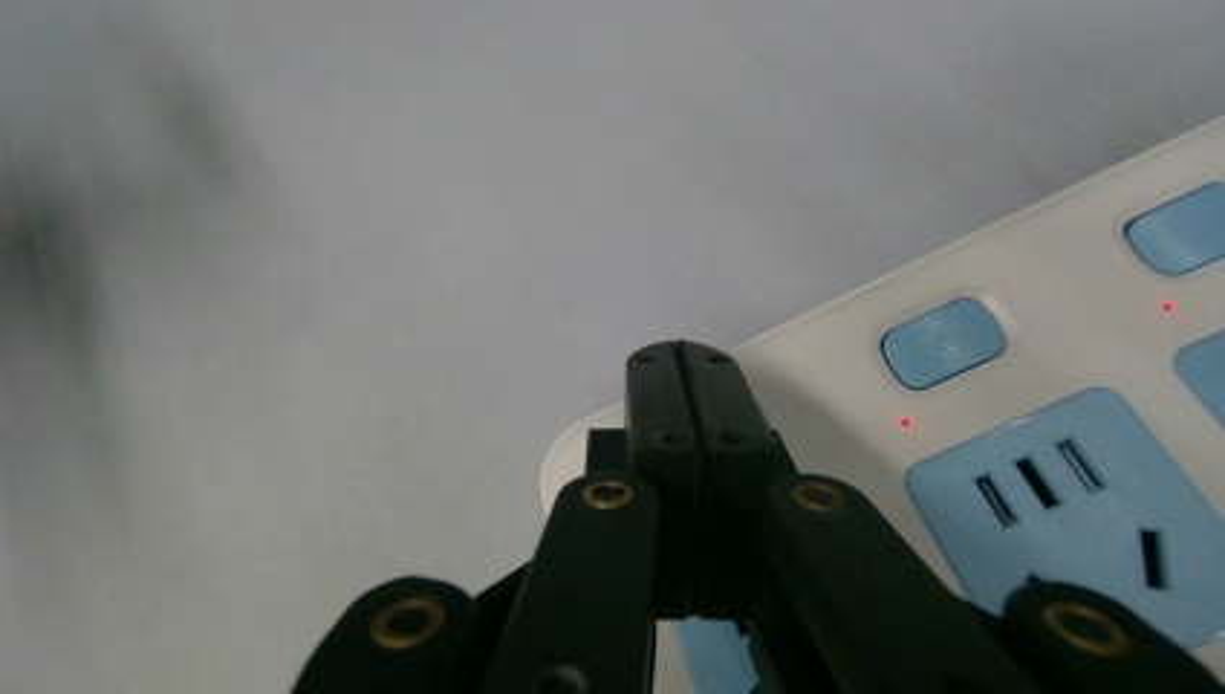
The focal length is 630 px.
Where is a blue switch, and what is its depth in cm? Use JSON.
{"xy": [951, 339], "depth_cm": 10.2}
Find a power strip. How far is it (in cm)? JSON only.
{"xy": [998, 386], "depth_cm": 9.8}
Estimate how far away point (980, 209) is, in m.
0.137
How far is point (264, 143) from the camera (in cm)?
21.9
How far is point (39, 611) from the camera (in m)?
0.177
